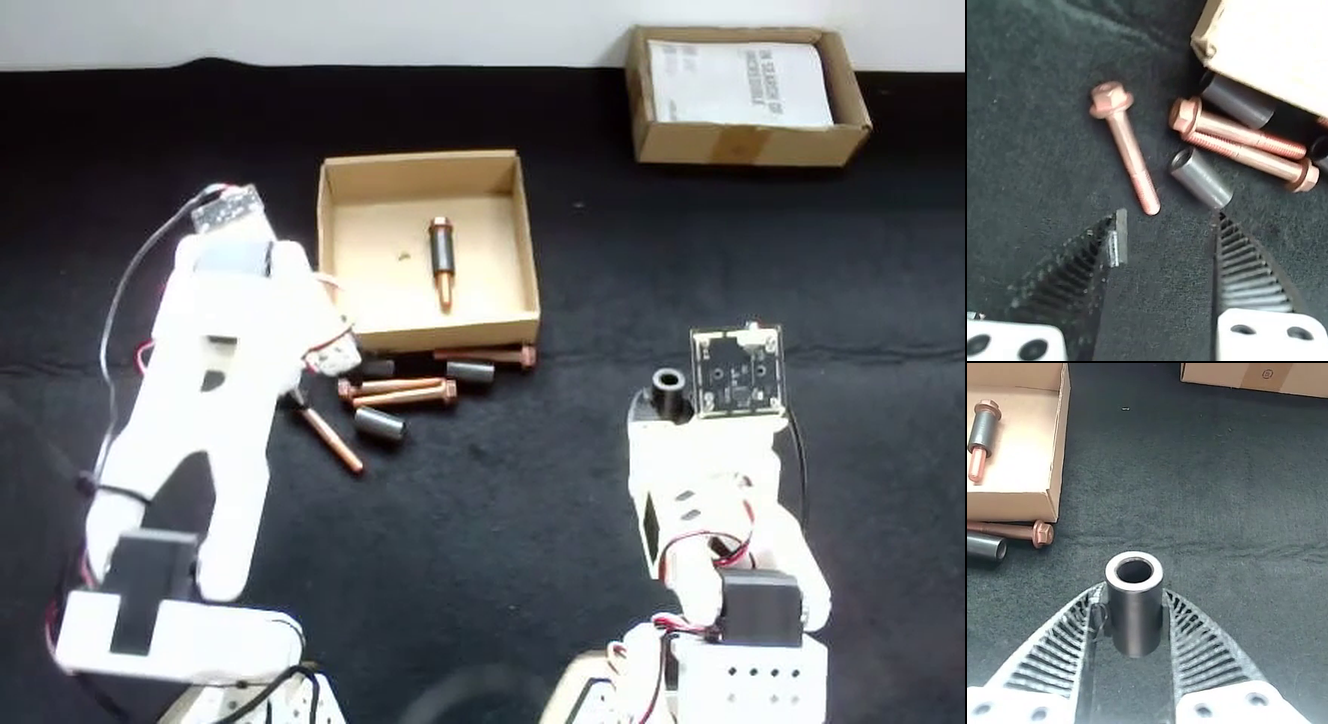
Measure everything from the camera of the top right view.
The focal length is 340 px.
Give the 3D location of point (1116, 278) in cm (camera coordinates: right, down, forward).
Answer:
(-1.9, 6.0, 21.0)

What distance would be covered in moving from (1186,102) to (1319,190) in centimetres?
8.9

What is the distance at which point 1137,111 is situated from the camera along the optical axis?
0.159 meters

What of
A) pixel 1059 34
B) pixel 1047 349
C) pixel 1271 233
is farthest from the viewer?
pixel 1271 233

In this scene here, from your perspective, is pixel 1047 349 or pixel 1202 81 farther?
pixel 1202 81

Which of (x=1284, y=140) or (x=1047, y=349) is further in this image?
(x=1284, y=140)

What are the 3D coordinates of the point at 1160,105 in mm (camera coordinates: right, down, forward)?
(6, -35, 158)

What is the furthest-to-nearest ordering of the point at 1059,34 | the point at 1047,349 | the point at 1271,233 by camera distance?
the point at 1271,233, the point at 1059,34, the point at 1047,349

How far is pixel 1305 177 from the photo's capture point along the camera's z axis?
0.539 ft

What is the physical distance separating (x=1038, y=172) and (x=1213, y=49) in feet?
0.342

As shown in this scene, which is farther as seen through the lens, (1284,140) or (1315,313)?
(1315,313)

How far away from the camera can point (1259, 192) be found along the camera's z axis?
0.592 feet

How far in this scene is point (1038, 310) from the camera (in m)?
0.082

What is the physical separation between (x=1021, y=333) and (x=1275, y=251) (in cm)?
16.3

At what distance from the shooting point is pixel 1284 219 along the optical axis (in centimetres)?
18.9

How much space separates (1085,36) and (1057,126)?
0.142 feet

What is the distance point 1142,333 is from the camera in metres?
0.234

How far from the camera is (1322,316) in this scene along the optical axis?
22.6 centimetres

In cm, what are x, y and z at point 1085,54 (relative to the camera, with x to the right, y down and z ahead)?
(-2.7, -5.4, 14.6)

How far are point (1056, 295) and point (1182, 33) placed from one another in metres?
0.112

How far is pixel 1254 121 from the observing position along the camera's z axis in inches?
5.83

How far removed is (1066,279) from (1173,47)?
0.104m

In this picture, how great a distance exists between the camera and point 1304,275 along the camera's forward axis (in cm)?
20.9
